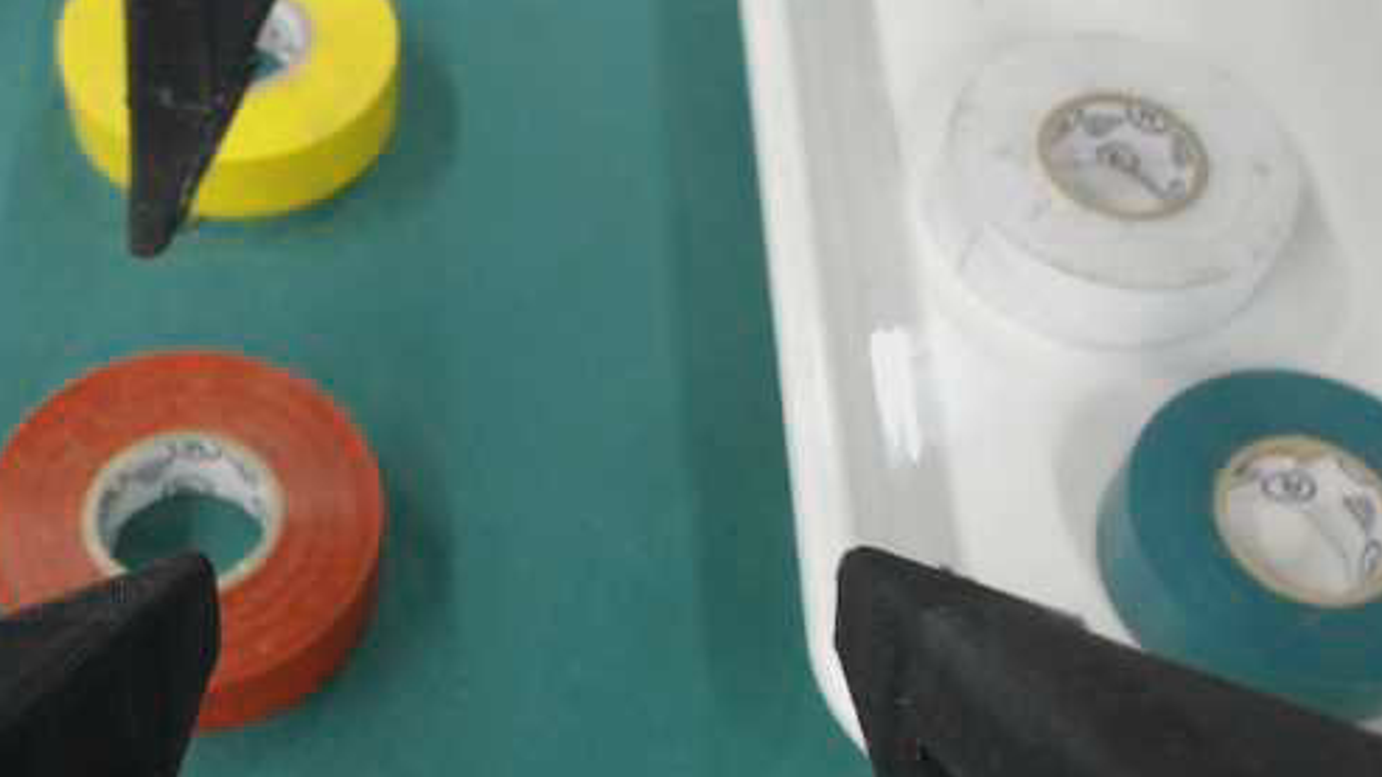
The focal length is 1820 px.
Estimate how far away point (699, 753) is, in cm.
33.3
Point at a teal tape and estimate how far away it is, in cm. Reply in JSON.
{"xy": [1189, 596], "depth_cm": 33.8}
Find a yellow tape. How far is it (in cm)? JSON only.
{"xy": [312, 122], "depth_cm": 38.4}
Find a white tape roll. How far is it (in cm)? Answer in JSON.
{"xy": [1114, 183], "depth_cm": 40.0}
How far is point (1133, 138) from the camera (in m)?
0.403
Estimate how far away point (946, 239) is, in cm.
39.8
